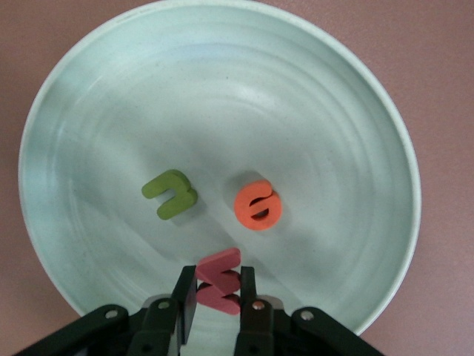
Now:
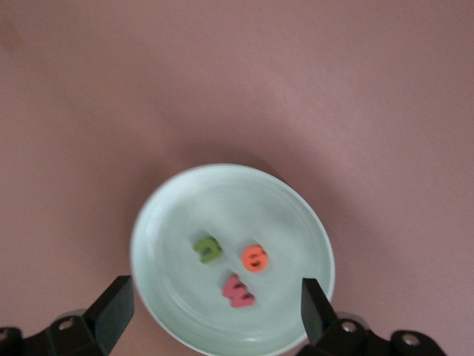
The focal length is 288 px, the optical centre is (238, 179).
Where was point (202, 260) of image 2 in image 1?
[161, 214]
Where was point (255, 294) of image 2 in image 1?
[258, 267]
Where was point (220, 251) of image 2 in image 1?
[193, 195]
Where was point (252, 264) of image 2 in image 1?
[252, 216]
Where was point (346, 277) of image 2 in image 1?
[421, 230]
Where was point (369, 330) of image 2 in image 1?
on the gripper
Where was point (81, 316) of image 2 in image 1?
on the gripper
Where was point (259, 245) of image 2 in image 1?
[267, 182]
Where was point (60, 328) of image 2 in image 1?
on the gripper
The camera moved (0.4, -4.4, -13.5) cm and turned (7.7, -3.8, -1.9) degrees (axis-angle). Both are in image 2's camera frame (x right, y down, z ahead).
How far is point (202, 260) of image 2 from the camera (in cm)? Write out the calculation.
Same point in image 1: (161, 214)
Lens distortion: small
With the camera's turn undone = (161, 214) rotated by (-7.7, 3.8, 1.9) degrees = (178, 251)
Disparity in x = 178 - 202 = -24 px
Pixels from centre = 178 - 238 = -60 px
Depth = (focal length × move right - pixels from centre × move ahead) / disparity = (288 × 0.4 - (-60) × (-13.5)) / (-24) = (115.2 - 810) / (-24) = -694.8 / (-24) = 28.9 cm
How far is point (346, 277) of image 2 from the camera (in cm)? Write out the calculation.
Same point in image 1: (421, 230)
Lens distortion: small
With the camera's turn undone = (421, 230) rotated by (-7.7, 3.8, 1.9) degrees = (454, 282)
Disparity in x = 454 - 346 = 108 px
Pixels from centre = 454 - 238 = 216 px
Depth = (focal length × move right - pixels from centre × move ahead) / disparity = (288 × 0.4 - 216 × (-13.5)) / 108 = (115.2 - (-2916)) / 108 = 3031.2 / 108 = 28.1 cm
